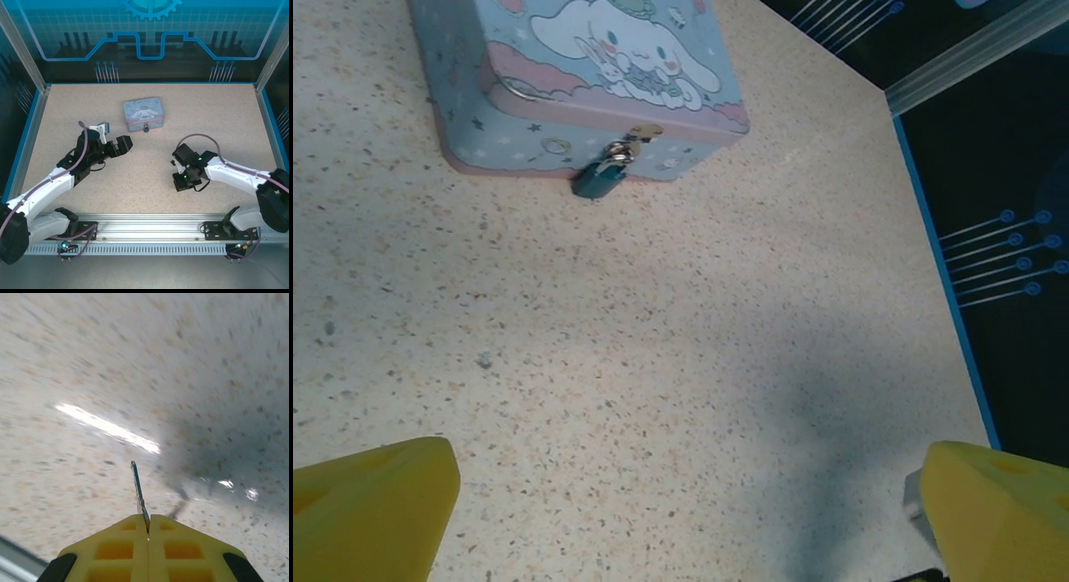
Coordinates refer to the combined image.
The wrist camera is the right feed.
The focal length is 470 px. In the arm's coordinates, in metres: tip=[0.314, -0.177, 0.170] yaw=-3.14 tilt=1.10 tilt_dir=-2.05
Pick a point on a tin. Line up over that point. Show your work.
Tin: at (585, 72)
Where the gripper would land: (443, 484)
Offset right in the picture: about 0.003 m
Offset up in the picture: about 0.180 m
Picture right, in the arm's axes = (cos(yaw), sin(yaw)) = (cos(-3.14), sin(-3.14)) = (-1.000, -0.002)
Picture up, in the arm's axes = (-sin(yaw), cos(yaw)) = (0.002, -1.000)
Move = offset right * picture right + offset up * picture up = 0.003 * (-1.000, -0.002) + 0.180 * (0.002, -1.000) = (-0.003, -0.180) m
Target = tip + move = (0.314, -0.177) + (-0.003, -0.180) = (0.311, -0.357) m
Length of the move = sqrt((-0.003)^2 + (-0.180)^2) = 0.180 m
Lined up before moving (within 0.02 m)? 0.180 >= 0.02, so no
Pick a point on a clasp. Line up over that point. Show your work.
Clasp: at (647, 128)
Where the gripper would land: (443, 484)
Offset right in the picture: about 0.046 m
Offset up in the picture: about 0.178 m
Picture right, in the arm's axes = (cos(yaw), sin(yaw)) = (cos(-3.14), sin(-3.14)) = (-1.000, -0.002)
Picture up, in the arm's axes = (-sin(yaw), cos(yaw)) = (0.002, -1.000)
Move = offset right * picture right + offset up * picture up = 0.046 * (-1.000, -0.002) + 0.178 * (0.002, -1.000) = (-0.046, -0.178) m
Target = tip + move = (0.314, -0.177) + (-0.046, -0.178) = (0.268, -0.355) m
Length of the move = sqrt((-0.046)^2 + (-0.178)^2) = 0.184 m
Lined up before moving (within 0.02 m)? 0.184 >= 0.02, so no
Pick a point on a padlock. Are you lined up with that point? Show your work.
Padlock: at (598, 181)
Where the gripper would land: (443, 484)
Offset right in the picture: about 0.045 m
Offset up in the picture: about 0.169 m
Picture right, in the arm's axes = (cos(yaw), sin(yaw)) = (cos(-3.14), sin(-3.14)) = (-1.000, -0.002)
Picture up, in the arm's axes = (-sin(yaw), cos(yaw)) = (0.002, -1.000)
Move = offset right * picture right + offset up * picture up = 0.045 * (-1.000, -0.002) + 0.169 * (0.002, -1.000) = (-0.045, -0.169) m
Target = tip + move = (0.314, -0.177) + (-0.045, -0.169) = (0.269, -0.346) m
Length of the move = sqrt((-0.045)^2 + (-0.169)^2) = 0.175 m
Lined up (within 0.02 m)? 0.175 >= 0.02, so no
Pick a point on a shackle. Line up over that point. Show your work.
Shackle: at (617, 158)
Where the gripper would land: (443, 484)
Offset right in the picture: about 0.045 m
Offset up in the picture: about 0.174 m
Picture right, in the arm's axes = (cos(yaw), sin(yaw)) = (cos(-3.14), sin(-3.14)) = (-1.000, -0.002)
Picture up, in the arm's axes = (-sin(yaw), cos(yaw)) = (0.002, -1.000)
Move = offset right * picture right + offset up * picture up = 0.045 * (-1.000, -0.002) + 0.174 * (0.002, -1.000) = (-0.045, -0.174) m
Target = tip + move = (0.314, -0.177) + (-0.045, -0.174) = (0.269, -0.351) m
Length of the move = sqrt((-0.045)^2 + (-0.174)^2) = 0.180 m
Lined up before moving (within 0.02 m)? 0.180 >= 0.02, so no
